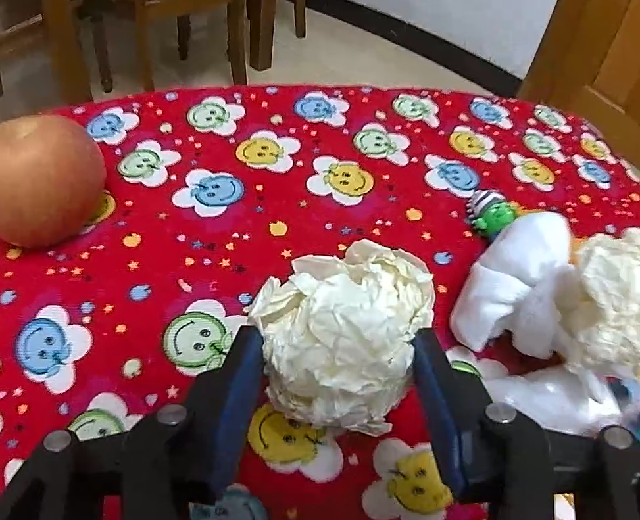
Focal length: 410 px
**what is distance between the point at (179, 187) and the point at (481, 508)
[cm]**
21.2 cm

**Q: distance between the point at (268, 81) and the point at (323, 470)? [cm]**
141.7 cm

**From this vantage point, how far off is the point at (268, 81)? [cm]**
134.3 cm

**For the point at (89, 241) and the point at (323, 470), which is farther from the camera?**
the point at (89, 241)

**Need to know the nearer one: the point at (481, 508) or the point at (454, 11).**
the point at (481, 508)

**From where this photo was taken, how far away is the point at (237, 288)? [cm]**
17.7 cm

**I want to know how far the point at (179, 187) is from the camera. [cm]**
21.2 cm

